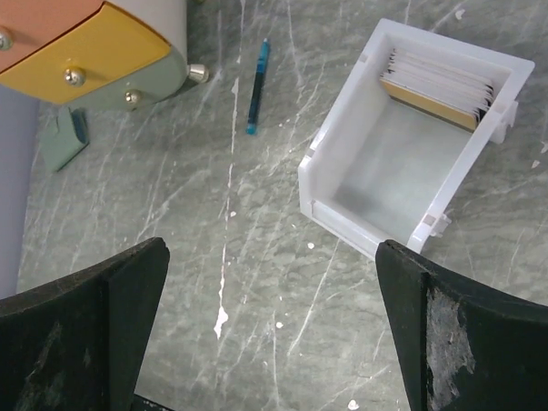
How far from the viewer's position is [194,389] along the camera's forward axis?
445 millimetres

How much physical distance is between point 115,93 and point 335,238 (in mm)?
343

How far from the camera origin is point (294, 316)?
1.258 feet

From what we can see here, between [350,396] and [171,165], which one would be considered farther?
[171,165]

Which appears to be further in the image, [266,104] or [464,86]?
[266,104]

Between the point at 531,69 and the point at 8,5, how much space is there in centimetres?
42.6

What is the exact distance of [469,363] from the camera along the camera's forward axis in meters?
0.074

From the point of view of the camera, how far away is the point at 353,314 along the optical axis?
1.152 ft

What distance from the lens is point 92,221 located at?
59.2 cm

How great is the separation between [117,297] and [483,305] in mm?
98

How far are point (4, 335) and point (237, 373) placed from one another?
38.8 cm

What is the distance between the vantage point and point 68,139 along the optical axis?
2.084ft

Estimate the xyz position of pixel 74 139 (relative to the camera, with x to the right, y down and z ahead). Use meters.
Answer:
(-0.343, -0.113, 0.618)

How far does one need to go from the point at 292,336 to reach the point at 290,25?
1.180 feet

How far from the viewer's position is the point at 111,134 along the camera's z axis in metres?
0.590

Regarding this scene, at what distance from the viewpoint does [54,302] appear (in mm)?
85

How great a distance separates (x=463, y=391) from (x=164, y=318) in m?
0.463

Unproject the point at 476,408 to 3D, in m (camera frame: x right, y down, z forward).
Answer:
(0.044, 0.044, 0.076)

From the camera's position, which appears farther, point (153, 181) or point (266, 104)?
point (153, 181)

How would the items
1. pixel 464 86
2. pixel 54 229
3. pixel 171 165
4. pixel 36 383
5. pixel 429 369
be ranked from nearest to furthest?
1. pixel 36 383
2. pixel 429 369
3. pixel 464 86
4. pixel 171 165
5. pixel 54 229

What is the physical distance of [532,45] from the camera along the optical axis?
11.59 inches

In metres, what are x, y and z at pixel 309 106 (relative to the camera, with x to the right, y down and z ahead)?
(0.040, -0.111, 0.402)

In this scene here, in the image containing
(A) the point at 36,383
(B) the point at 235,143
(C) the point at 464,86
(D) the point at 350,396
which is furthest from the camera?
(B) the point at 235,143
